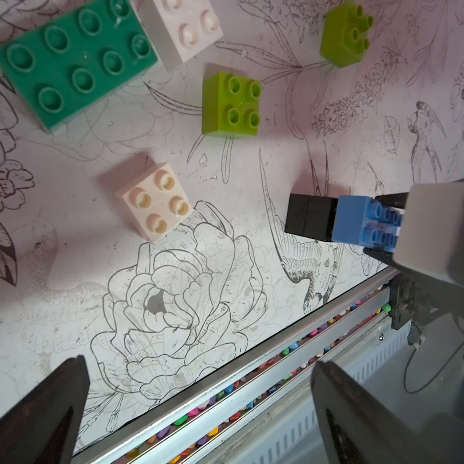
Please report the distance between the fingertips and the long dark green brick at (75, 60). Give it in cm. No need to be exact. Leave out the unit.

13

Give the lateral move that would center the gripper on the white square brick at (180, 28). Give it in cm. No need to be exact. Leave out the unit. Positive means right.

-1

In gripper-forward terms, how far away is the lime square brick at (231, 102) from the tips? Give it in cm. No need to be exact. Leave out the unit.

11

To point my fingers straight at the lime square brick at (231, 102), up or down in my image?

up

need the TCP aimed at the white square brick at (180, 28), camera frame up or down?

up

Along the approach vector, what's the offset from the TCP to the white square brick at (180, 28)? Give it in cm. No need to be exact. Leave out the unit.

10

Check: the lime square brick at (231, 102) lies to the left of the end effector? (Y/N)

N

